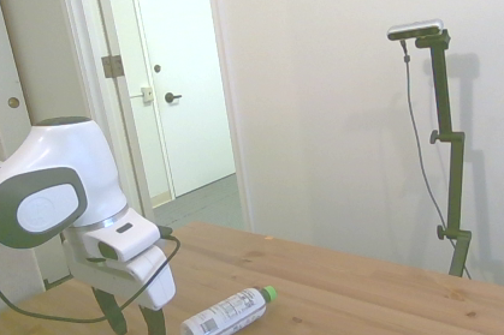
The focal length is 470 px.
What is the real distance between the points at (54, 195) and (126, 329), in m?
0.303
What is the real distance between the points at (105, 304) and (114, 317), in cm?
2.8
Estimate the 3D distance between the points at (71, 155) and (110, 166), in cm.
5.3
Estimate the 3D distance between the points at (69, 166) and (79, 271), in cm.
21.3
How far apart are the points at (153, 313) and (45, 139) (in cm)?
27.3
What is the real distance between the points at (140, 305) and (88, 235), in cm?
12.3
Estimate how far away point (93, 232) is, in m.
0.599
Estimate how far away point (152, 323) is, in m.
0.652
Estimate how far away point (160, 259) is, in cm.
60.9
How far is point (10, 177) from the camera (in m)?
0.513
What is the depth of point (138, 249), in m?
0.589
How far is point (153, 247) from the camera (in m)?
0.612
